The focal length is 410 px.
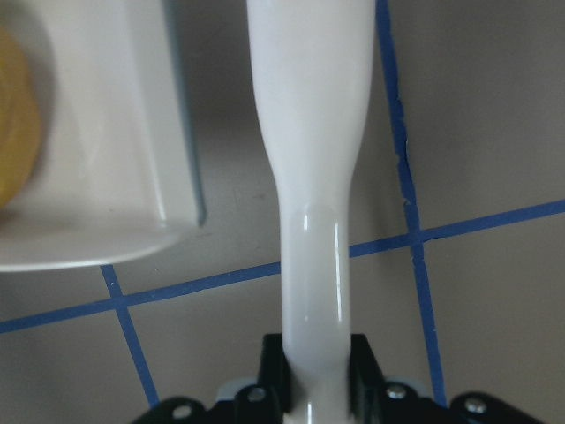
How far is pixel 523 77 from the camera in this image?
28.6cm

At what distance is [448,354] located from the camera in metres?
0.339

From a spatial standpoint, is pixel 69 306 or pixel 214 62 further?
pixel 69 306

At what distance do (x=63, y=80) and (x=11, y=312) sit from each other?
19.6 cm

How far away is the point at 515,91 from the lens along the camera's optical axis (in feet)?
0.948

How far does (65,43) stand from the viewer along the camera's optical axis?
10.78 inches

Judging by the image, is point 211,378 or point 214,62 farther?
point 211,378

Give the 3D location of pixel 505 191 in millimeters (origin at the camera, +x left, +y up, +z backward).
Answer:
(-164, 14, -306)

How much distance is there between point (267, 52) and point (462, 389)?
1.097ft

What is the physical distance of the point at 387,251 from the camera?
318 mm

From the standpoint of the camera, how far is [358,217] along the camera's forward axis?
31.2 centimetres

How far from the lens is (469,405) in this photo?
0.348 ft

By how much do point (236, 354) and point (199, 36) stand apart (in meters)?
0.248

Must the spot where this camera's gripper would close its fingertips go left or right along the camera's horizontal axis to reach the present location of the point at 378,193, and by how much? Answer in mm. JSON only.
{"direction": "right", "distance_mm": 57}

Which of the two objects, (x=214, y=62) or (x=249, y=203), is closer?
(x=214, y=62)

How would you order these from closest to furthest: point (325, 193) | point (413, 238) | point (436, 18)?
point (325, 193), point (436, 18), point (413, 238)

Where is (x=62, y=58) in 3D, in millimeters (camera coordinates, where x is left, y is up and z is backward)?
(153, 102, -276)

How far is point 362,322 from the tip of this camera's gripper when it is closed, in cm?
18.3

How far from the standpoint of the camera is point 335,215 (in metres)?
0.139

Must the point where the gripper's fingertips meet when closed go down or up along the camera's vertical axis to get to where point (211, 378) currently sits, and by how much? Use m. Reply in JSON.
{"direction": "down", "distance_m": 0.084}

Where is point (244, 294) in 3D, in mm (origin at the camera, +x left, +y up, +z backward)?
(35, -68, -327)

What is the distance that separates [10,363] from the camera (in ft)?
1.135

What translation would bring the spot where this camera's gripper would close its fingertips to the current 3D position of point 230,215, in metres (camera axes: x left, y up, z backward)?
(0.054, 0.056, -0.152)

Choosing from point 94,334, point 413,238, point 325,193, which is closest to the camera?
point 325,193

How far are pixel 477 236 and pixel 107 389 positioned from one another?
0.333m

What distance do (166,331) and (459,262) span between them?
0.242 m

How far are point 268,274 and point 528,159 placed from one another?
213 millimetres
